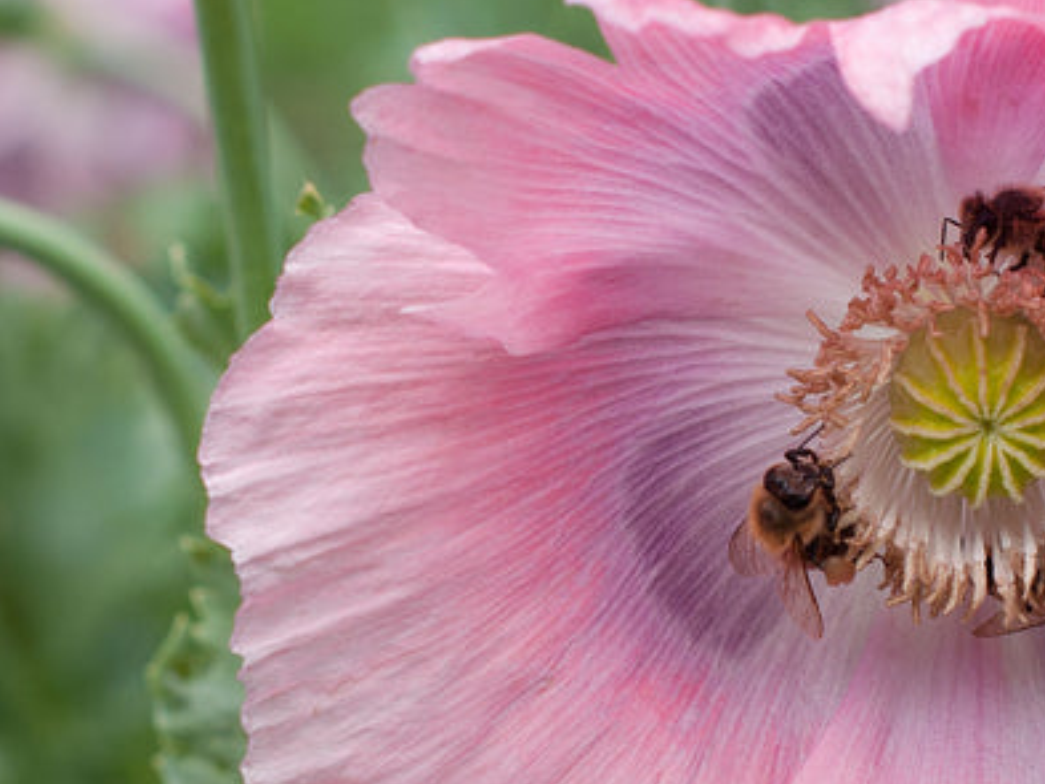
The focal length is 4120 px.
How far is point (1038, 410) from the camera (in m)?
0.32
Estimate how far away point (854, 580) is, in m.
0.32
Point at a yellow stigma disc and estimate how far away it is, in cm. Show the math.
Position in the image: (979, 405)
Endpoints: (939, 317), (1019, 492)
Size in the image = sqrt((1019 - 939)^2 + (492 - 317)^2) = 192 px
Real size: about 1.5 cm
Distance = focal length * real size / size in the image = 4120 * 1.5 / 192 = 32.2 cm
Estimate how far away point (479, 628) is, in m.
0.29
